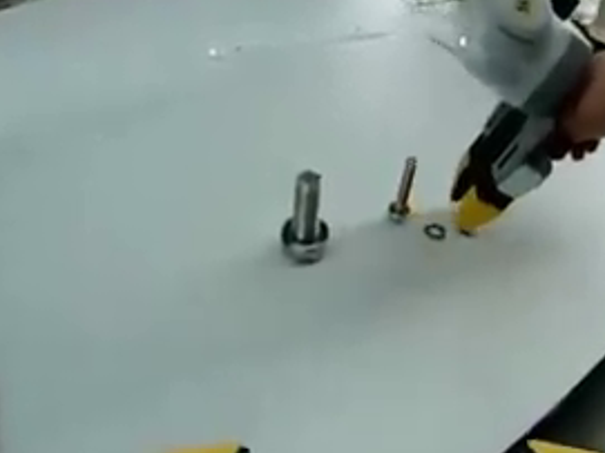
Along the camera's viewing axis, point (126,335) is thirty centimetres out.
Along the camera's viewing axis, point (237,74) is fifty-eight centimetres out.
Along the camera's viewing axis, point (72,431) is twenty-four centimetres out.
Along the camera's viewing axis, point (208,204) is forty centimetres out.
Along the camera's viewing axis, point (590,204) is forty-three centimetres out.
